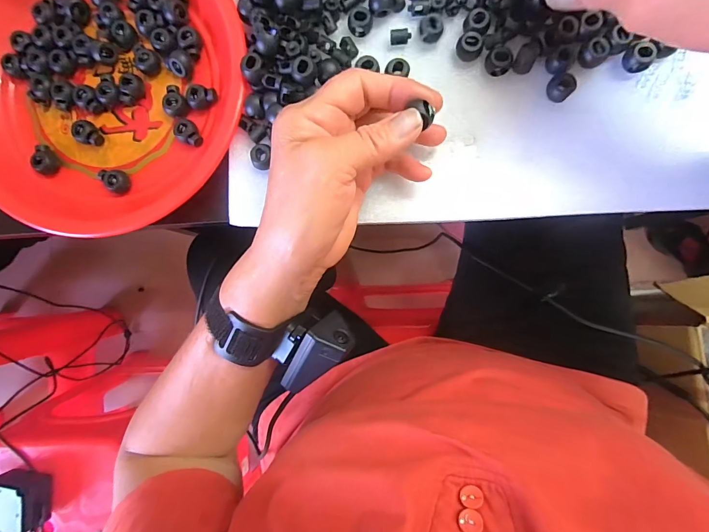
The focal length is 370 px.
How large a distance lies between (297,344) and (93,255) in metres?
1.12

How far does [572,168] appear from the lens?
0.856ft

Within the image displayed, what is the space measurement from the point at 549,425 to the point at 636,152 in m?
0.19

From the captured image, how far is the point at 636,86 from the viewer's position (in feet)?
0.84

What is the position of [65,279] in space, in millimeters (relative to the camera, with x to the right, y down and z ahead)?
(-850, 42, 1056)

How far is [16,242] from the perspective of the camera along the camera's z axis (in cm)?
80.7

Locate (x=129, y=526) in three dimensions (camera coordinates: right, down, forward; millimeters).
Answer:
(-150, 174, 233)

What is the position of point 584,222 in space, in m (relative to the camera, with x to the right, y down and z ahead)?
(0.224, -0.042, 0.365)

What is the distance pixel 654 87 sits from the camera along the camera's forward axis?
255mm

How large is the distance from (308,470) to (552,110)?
29.4 cm

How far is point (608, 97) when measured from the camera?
256mm

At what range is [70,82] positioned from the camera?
28.7 cm

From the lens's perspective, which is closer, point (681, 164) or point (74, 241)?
point (681, 164)

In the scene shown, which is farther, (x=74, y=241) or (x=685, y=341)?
(x=74, y=241)

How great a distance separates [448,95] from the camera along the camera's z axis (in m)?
0.27

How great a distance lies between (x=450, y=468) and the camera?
0.21 metres

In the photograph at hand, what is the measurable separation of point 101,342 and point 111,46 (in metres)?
0.90

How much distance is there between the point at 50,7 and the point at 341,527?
1.402ft

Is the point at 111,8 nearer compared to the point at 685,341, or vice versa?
the point at 111,8

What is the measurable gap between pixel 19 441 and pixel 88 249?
64.8cm

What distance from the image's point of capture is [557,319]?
0.40m

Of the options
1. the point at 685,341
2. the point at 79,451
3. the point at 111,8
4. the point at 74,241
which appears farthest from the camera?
the point at 74,241

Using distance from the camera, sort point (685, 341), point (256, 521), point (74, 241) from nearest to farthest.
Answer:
1. point (256, 521)
2. point (685, 341)
3. point (74, 241)
